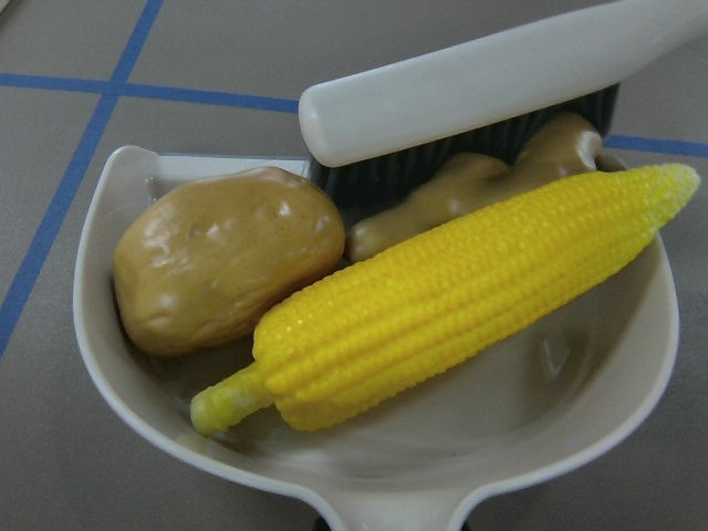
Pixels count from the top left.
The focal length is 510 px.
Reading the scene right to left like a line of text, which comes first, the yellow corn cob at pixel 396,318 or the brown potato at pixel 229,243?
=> the yellow corn cob
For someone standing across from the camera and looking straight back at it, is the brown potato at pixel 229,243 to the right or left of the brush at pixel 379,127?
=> right
